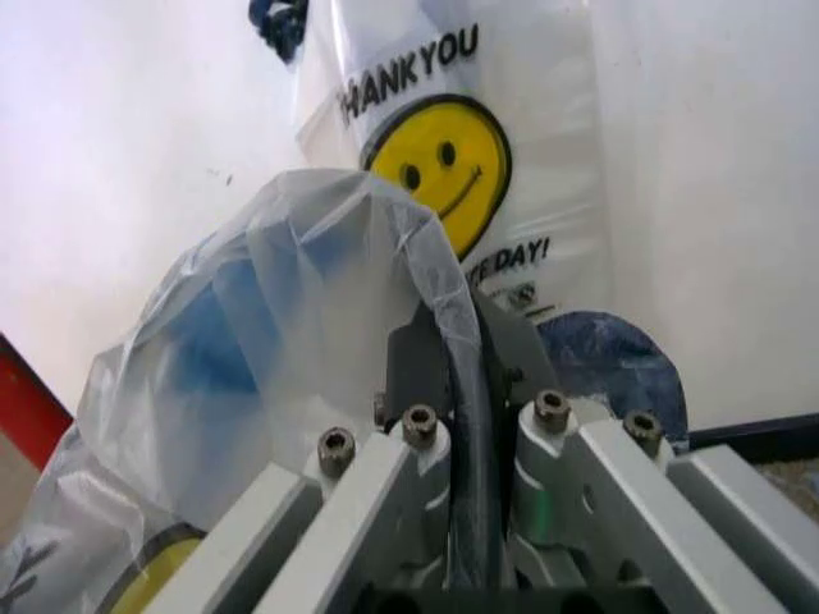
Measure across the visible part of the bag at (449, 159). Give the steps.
True size ~ 27.5 cm
Opposite edges: (307, 159), (600, 159)
Size in pixels = 600 - 307 = 293 px
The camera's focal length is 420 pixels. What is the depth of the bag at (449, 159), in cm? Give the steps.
Distance from the camera = focal length * true size / size in pixels = 420 * 27.5 / 293 = 39.4 cm
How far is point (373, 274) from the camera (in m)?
0.14
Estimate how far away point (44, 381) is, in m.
0.72
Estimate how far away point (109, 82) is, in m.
0.44
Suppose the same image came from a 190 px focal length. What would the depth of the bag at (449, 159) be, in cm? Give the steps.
Distance from the camera = focal length * true size / size in pixels = 190 * 27.5 / 293 = 17.8 cm
